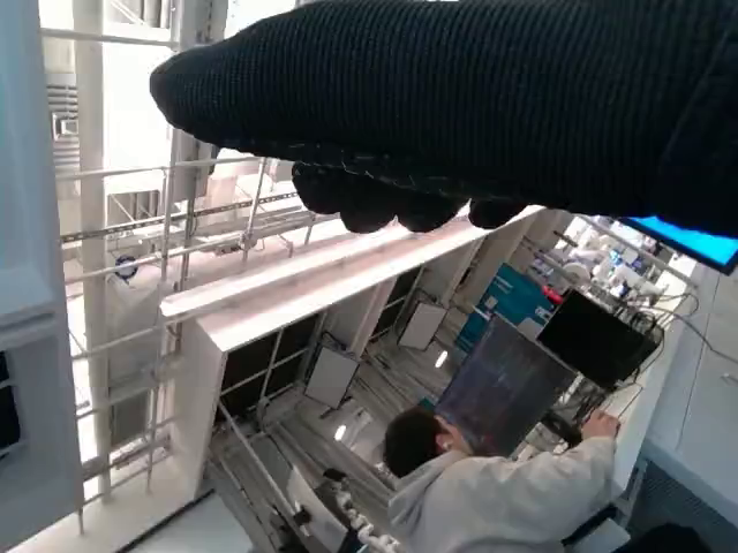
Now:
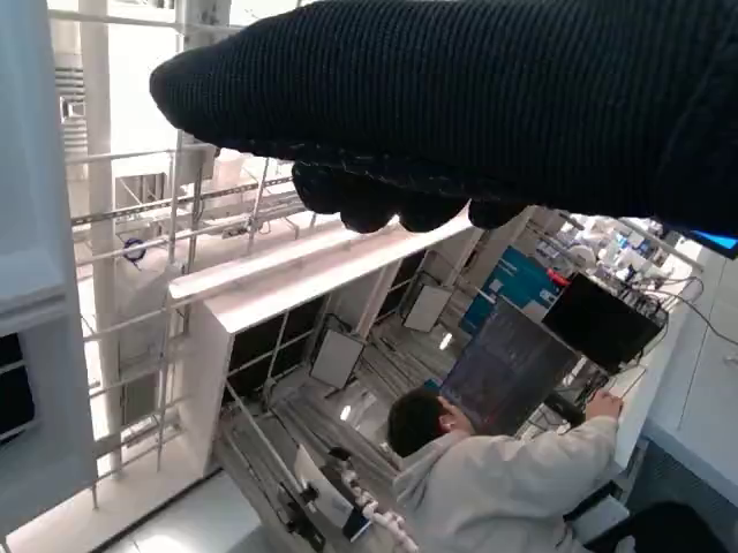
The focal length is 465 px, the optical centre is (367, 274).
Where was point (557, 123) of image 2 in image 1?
on the gripper
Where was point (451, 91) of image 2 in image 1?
on the gripper
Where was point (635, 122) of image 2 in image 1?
on the gripper
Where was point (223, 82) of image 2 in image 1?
on the gripper
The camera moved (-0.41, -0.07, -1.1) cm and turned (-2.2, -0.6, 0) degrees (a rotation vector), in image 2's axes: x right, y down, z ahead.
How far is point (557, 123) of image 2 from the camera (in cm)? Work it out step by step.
Same point in image 1: it moves with the camera, so can't triangulate
Estimated depth ~ 5.5 cm
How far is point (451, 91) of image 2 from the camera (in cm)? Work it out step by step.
Same point in image 1: it moves with the camera, so can't triangulate
Estimated depth ~ 5.8 cm
